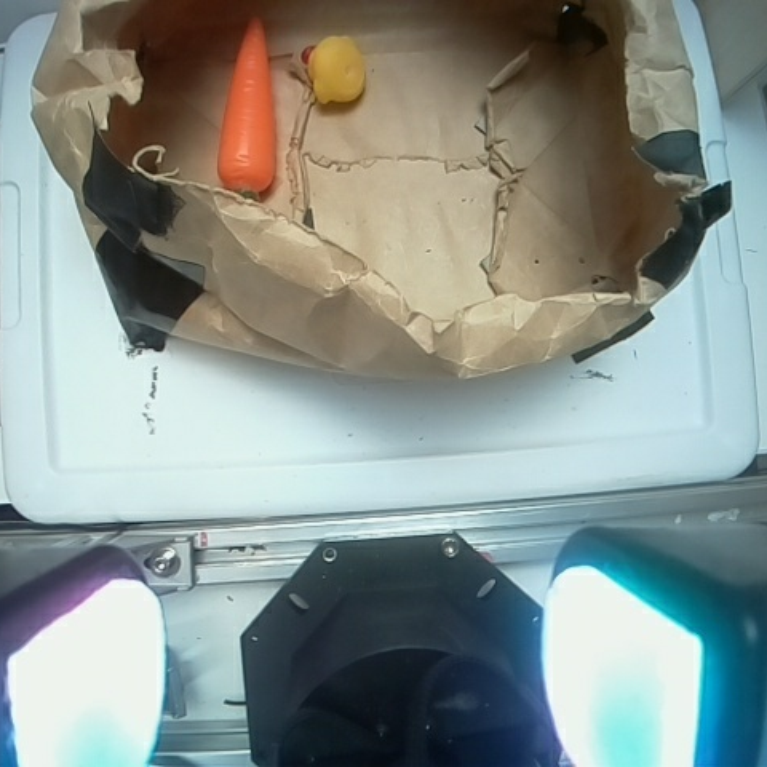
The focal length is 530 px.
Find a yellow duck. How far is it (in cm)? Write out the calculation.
Pixel: (337, 72)
Opposite edges: (334, 35), (339, 102)
Size in the image = √((339 - 334)² + (102 - 35)²) = 67 px
Physical size ≈ 3.4 cm
Depth = focal length × physical size / size in the image = 530 × 3.4 / 67 = 26.9 cm
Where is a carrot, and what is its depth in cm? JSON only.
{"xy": [245, 109], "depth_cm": 26.2}
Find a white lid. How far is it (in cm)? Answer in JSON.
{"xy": [331, 433], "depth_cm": 28.1}
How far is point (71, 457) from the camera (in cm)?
28.3
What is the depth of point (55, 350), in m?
0.286
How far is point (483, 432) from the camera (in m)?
0.280
